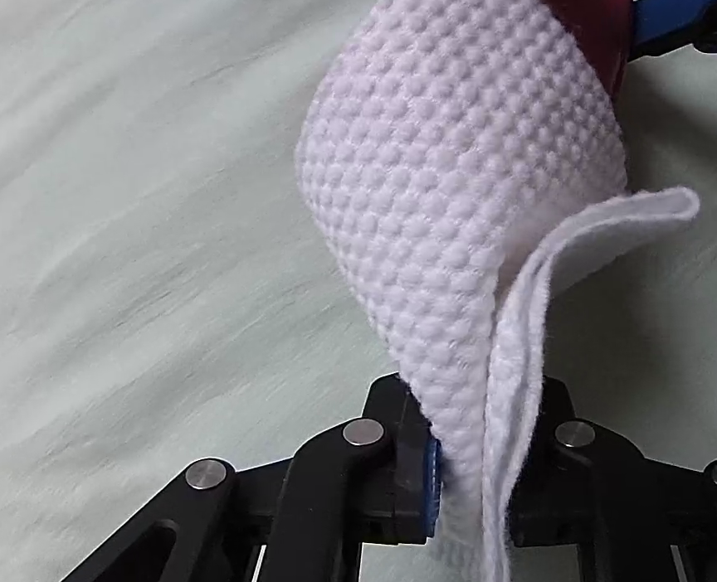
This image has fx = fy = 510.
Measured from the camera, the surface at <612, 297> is 5 inches away.
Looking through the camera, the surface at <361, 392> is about 6 inches away.
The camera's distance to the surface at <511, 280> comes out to 3 inches.
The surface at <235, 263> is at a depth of 6 inches.
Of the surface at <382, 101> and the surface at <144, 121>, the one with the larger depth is the surface at <144, 121>.
